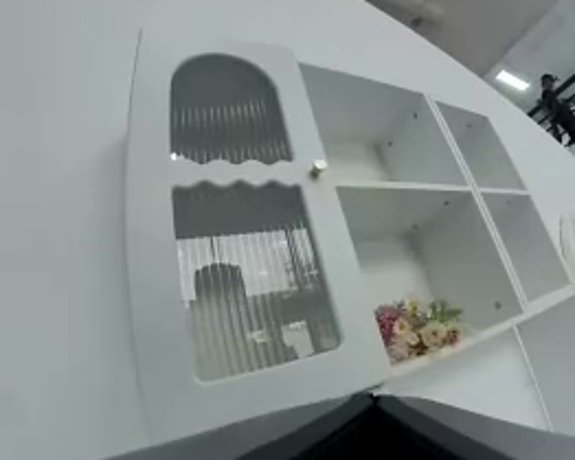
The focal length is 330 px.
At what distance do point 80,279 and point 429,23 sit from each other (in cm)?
575.0

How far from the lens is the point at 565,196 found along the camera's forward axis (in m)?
1.441

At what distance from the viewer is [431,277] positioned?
80.3 centimetres

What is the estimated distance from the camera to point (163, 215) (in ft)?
1.344

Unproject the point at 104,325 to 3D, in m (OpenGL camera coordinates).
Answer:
(-0.318, -0.158, -0.546)

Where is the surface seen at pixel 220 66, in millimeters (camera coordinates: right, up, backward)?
(-124, 282, -557)

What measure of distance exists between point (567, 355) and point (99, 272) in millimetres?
1146

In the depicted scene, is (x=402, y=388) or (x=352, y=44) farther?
(x=352, y=44)

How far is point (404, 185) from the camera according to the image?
607mm

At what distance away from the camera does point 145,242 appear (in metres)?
0.389

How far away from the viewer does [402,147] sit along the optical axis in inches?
35.19

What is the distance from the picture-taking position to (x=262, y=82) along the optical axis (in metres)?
0.568

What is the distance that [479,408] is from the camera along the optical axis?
0.682 metres

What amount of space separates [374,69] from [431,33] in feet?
15.401

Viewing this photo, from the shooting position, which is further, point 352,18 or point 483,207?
point 352,18

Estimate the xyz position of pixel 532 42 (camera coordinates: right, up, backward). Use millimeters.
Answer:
(3907, 3272, -4149)

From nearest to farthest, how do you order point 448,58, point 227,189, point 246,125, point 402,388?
1. point 227,189
2. point 246,125
3. point 402,388
4. point 448,58

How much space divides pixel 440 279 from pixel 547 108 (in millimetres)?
4795

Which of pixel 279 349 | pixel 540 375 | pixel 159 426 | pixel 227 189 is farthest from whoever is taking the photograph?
pixel 540 375

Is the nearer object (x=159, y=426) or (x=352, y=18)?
(x=159, y=426)

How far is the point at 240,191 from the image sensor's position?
46.0cm

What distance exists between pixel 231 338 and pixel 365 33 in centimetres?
146.2

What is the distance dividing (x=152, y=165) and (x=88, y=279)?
0.279m
